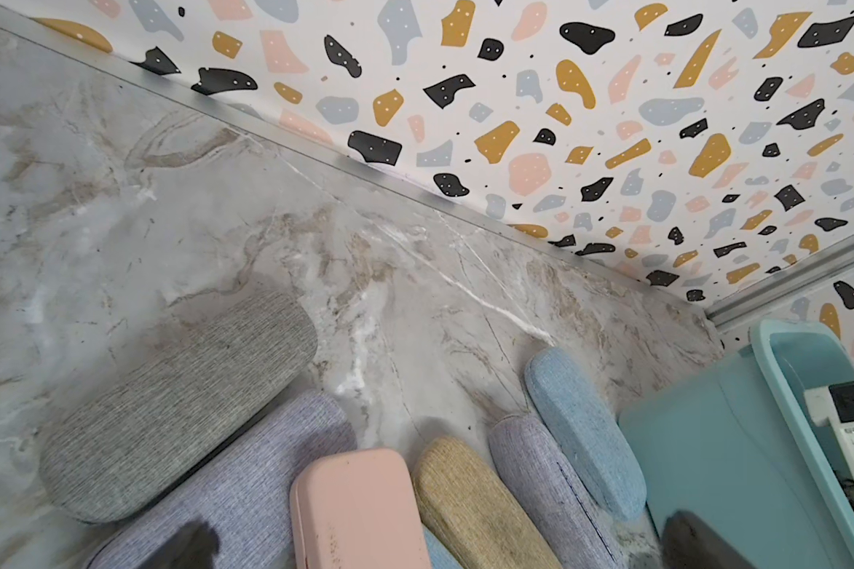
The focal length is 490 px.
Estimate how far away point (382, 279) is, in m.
0.430
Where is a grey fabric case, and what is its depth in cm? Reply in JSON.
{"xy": [126, 444], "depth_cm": 24.2}
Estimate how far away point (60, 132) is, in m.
0.326
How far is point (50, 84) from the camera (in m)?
0.338
